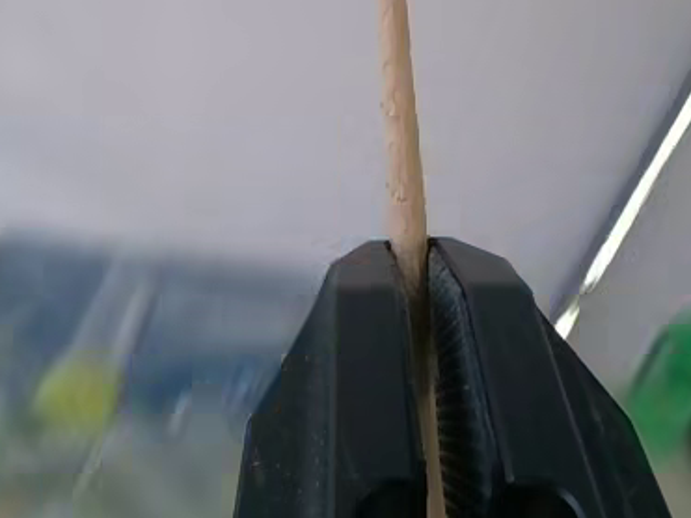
Taking 62 mm as the threshold, is the spot at [332, 272] beyond it from the camera? True or false? true
From the camera's point of view, how much farther is the spot at [611, 94] than the spot at [343, 313]? 755 mm
the camera and the spot at [552, 340] less than 40 mm apart? True or false? false
